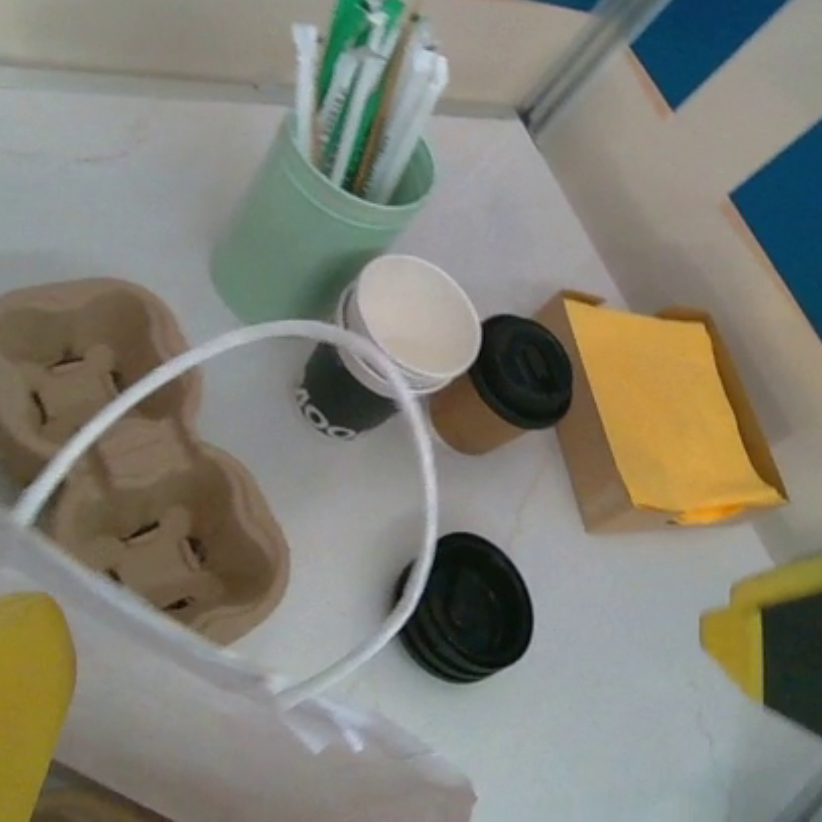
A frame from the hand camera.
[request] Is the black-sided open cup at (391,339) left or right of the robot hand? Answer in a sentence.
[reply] In the photo, the black-sided open cup at (391,339) is found to the left of the gripper.
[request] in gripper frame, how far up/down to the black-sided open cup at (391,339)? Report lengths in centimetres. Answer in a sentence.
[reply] The up/down offset of the black-sided open cup at (391,339) from the tool axis, in the gripper's own frame, is 13.2 centimetres down.
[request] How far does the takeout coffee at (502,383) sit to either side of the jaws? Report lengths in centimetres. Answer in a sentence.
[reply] The lateral move that lines the hand up with the takeout coffee at (502,383) is 3.0 centimetres to the right.
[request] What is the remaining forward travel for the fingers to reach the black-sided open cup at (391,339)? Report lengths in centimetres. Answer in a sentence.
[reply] The forward offset of the black-sided open cup at (391,339) from the gripper's fingertips along the approach axis is 35.3 centimetres.
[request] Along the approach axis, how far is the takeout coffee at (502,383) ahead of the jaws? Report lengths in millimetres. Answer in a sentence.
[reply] Depth-wise, along the approach, the takeout coffee at (502,383) lies in front of the fingers by 404 millimetres.
